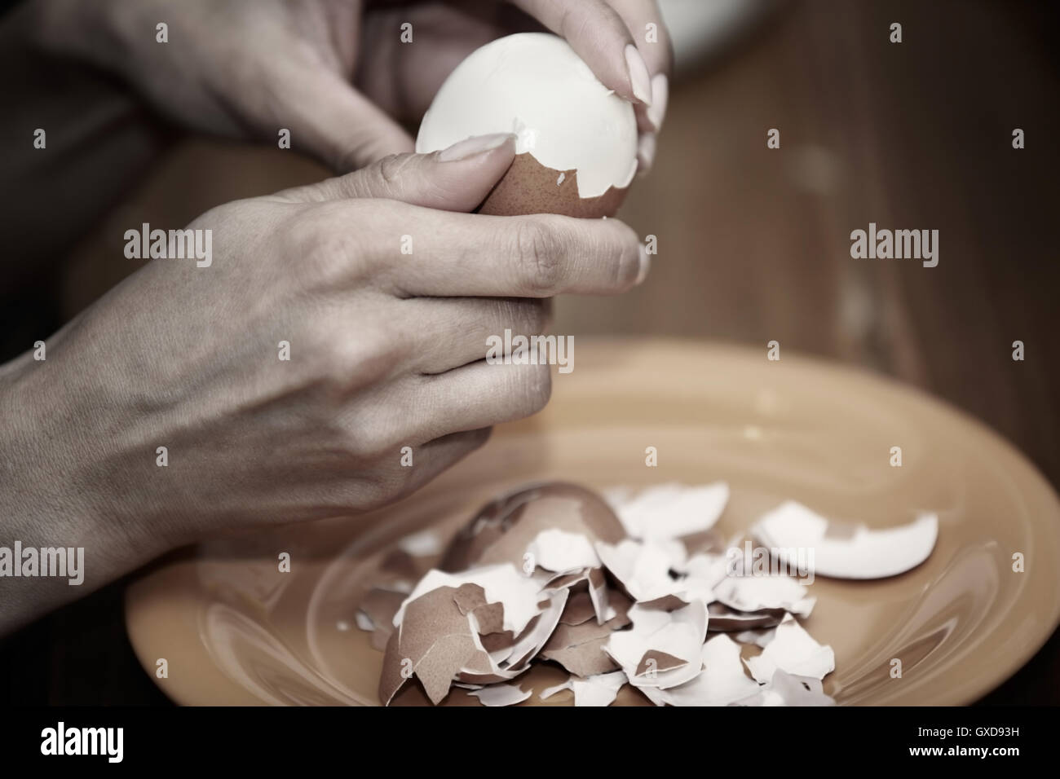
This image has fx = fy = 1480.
Measure the eggshell fragment at (847, 543) for me, longest side. Roughly is fine.
=> It's 41 mm long.
Ignore everything else; how wide is the peeled boiled egg at (541, 124)? Roughly is fine.
=> The peeled boiled egg at (541, 124): about 44 mm.
I want to know how far the peeled boiled egg at (541, 124) is from the camera. Roughly is fine.
=> Looks like 310 mm.
Checking: how far is the eggshell fragment at (847, 543) from the peeled boiled egg at (541, 124)? Roughly is fine.
=> roughly 118 mm
